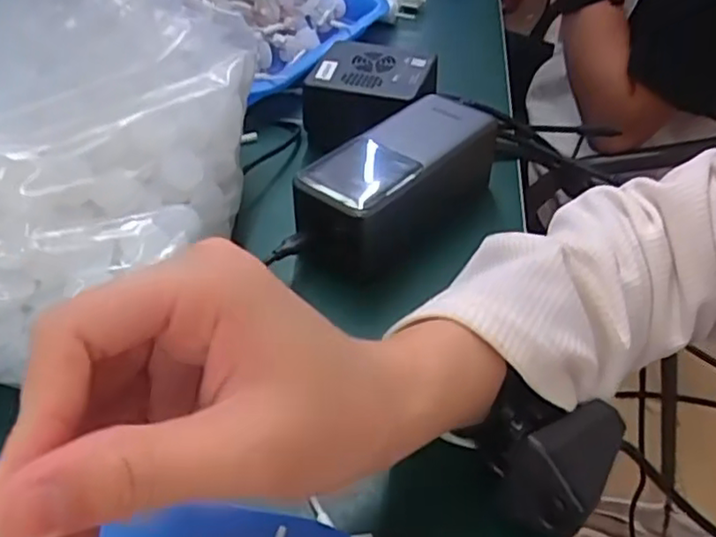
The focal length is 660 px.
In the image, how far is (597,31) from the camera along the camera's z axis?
2.056 feet

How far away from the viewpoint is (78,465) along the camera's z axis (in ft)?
0.45

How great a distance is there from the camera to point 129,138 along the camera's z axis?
31.0cm

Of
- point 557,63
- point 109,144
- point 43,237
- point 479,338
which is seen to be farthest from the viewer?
point 557,63

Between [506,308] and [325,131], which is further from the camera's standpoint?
[325,131]

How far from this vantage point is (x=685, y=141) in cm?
66.2

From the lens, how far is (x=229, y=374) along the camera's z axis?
0.17 metres

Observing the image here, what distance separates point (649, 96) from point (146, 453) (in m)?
0.63

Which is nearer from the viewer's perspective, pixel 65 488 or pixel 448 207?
pixel 65 488

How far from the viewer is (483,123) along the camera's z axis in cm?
39.2

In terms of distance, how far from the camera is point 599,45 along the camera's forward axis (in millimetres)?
640

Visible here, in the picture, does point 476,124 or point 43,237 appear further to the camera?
point 476,124

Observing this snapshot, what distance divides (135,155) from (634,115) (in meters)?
0.52

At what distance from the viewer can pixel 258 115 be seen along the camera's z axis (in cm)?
48.2

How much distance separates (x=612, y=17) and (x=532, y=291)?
1.560 ft

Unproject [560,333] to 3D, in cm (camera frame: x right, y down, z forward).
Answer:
(7.4, 2.4, 24.0)

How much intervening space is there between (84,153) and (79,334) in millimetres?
169

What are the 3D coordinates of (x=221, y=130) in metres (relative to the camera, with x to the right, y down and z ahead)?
(-0.073, -0.073, 0.353)

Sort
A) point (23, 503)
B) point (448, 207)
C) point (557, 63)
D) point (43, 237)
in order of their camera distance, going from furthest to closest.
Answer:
point (557, 63), point (448, 207), point (43, 237), point (23, 503)

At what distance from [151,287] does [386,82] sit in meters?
0.31

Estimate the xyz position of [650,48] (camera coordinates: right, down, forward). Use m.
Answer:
(0.275, -0.208, 0.618)

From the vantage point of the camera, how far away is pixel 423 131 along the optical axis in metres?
0.39
